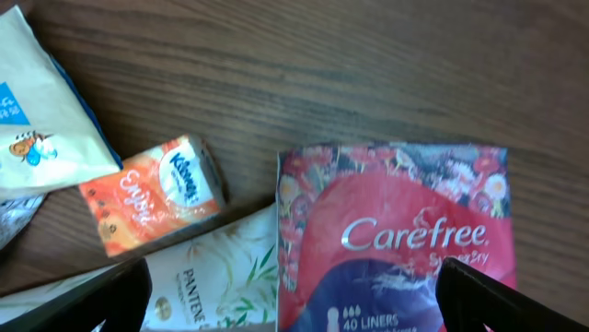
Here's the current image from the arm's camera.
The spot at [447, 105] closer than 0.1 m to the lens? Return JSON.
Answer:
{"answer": false}
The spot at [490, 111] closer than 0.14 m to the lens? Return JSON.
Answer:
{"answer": false}
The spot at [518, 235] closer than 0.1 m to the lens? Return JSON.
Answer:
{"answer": false}
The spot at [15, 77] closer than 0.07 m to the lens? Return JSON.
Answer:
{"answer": false}
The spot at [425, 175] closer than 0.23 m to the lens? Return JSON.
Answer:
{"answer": true}
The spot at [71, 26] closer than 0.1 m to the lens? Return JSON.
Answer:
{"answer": false}
